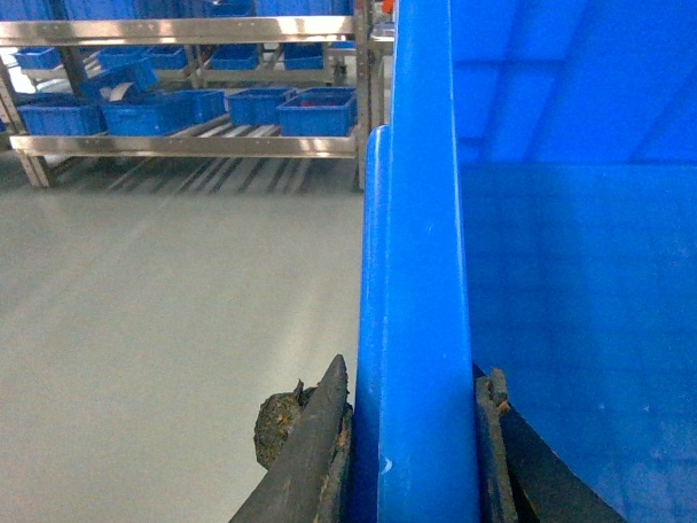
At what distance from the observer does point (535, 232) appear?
0.271 m

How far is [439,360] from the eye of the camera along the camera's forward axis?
80 mm

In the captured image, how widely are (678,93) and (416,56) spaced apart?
0.189 meters

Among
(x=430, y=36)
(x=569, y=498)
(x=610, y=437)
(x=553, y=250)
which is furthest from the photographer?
(x=553, y=250)

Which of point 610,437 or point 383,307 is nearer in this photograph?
point 383,307

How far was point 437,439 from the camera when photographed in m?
0.074

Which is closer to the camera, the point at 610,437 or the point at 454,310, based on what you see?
the point at 454,310

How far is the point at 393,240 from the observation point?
9.2cm

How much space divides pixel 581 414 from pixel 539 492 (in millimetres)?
187

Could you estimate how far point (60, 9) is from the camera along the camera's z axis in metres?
1.964

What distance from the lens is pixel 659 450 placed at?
214 mm

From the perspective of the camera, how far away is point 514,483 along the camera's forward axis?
0.069 meters

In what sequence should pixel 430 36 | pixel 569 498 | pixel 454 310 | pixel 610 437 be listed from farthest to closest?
1. pixel 610 437
2. pixel 430 36
3. pixel 454 310
4. pixel 569 498

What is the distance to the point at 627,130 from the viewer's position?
10.23 inches

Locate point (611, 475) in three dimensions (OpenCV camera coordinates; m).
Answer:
(0.122, 0.099, 0.208)

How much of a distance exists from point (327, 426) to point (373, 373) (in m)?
0.013

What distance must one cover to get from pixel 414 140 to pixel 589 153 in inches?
8.73

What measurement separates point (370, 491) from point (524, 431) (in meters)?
0.027

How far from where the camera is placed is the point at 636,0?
0.616 feet

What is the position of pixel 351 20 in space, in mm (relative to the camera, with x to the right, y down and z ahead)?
(11, -912, 1751)

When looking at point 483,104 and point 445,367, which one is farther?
point 483,104

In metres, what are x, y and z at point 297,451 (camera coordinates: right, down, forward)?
(-0.008, 0.030, 0.072)

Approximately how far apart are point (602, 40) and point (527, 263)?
0.116 m
